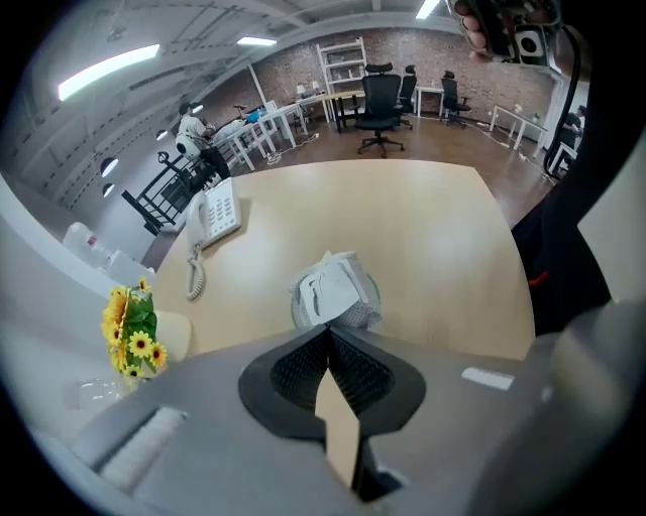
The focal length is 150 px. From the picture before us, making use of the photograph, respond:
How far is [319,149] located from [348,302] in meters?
2.902

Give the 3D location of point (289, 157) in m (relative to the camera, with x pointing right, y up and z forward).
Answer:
(-0.634, 1.731, 2.426)

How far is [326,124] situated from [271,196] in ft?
13.865

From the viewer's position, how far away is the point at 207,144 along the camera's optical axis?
1.610 meters

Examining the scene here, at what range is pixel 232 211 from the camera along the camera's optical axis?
0.362 meters

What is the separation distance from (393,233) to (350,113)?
4237 mm

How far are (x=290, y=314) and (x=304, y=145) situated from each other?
3.286m

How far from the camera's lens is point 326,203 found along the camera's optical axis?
0.344m

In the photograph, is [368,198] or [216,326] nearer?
[216,326]

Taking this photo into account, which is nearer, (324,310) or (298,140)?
(324,310)

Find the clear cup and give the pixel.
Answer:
[365, 314]

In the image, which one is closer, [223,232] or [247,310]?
[247,310]

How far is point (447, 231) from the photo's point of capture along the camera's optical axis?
23.8 centimetres

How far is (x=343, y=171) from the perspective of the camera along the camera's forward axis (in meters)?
0.403

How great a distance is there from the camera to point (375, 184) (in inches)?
13.54

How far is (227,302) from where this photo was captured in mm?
260

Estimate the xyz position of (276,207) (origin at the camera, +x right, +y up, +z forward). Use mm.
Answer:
(-128, 124, 381)

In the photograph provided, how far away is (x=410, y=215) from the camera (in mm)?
275

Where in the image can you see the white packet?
(332, 285)
